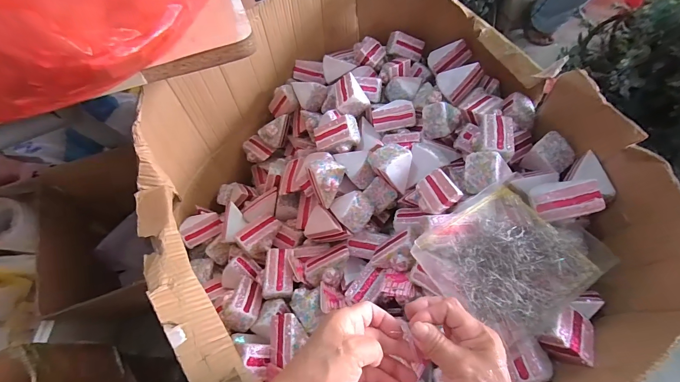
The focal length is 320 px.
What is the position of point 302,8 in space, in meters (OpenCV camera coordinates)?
(-0.091, -0.448, 0.779)

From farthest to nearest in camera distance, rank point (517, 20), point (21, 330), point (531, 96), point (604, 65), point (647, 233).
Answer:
1. point (517, 20)
2. point (604, 65)
3. point (21, 330)
4. point (531, 96)
5. point (647, 233)

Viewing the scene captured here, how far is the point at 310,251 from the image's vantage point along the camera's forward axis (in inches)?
23.83

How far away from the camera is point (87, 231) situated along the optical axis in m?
0.82

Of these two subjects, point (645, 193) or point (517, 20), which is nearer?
point (645, 193)

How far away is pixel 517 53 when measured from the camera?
0.61 m

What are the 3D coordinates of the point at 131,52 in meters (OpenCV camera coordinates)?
(-0.265, -0.176, 0.402)

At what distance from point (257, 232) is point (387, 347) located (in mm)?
395

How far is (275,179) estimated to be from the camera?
69.7cm

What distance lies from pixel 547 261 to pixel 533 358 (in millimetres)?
122

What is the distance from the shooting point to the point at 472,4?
1.48 meters

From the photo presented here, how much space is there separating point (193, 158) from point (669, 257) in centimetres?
85.2

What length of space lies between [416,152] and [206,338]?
17.20 inches

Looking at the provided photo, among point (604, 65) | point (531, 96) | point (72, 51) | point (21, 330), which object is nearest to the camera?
point (72, 51)

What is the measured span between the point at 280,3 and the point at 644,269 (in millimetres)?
836

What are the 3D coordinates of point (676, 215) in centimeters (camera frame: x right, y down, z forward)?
(42.0, 3.0, 39.6)

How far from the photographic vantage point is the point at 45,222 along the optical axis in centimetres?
73.0

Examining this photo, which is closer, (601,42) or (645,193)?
(645,193)

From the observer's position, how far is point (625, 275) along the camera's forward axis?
0.46m

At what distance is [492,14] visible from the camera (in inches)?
59.80

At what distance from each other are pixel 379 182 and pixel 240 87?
0.44m

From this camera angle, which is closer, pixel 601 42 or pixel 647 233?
pixel 647 233

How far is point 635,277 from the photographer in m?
0.44
